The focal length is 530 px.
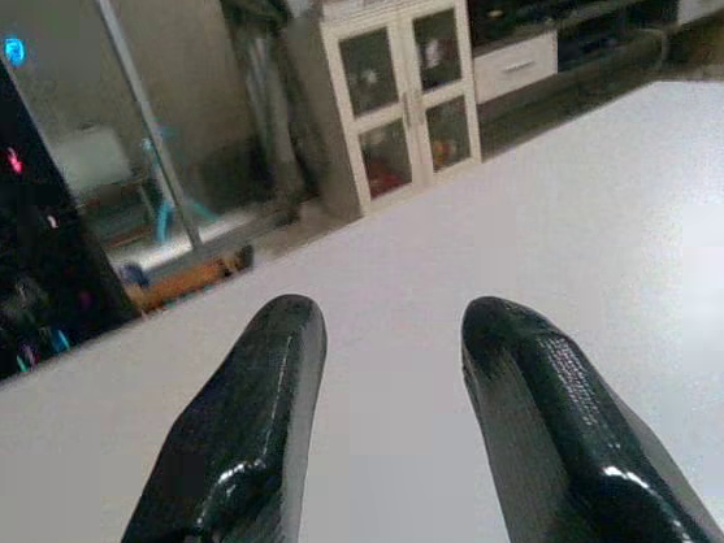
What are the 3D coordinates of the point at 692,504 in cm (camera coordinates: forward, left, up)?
(5.8, -3.5, -2.5)

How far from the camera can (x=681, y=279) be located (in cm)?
44.5

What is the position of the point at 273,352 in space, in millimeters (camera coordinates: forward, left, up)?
(76, 13, -12)

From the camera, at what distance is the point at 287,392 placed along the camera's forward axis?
69 mm

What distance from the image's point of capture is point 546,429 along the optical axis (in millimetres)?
65

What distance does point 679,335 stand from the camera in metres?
0.39

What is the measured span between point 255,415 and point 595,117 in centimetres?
93.1

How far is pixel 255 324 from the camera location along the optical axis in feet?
0.28

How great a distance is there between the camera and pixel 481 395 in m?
0.10

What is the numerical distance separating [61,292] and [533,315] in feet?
2.86

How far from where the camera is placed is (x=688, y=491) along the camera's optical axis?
5.9 centimetres

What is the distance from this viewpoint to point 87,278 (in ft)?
2.72

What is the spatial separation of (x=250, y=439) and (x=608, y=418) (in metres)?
0.04

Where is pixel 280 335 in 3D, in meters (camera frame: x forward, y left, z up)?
(0.080, 0.012, -0.010)

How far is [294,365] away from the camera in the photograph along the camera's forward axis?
74 mm

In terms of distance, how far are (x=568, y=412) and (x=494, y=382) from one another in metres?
0.02
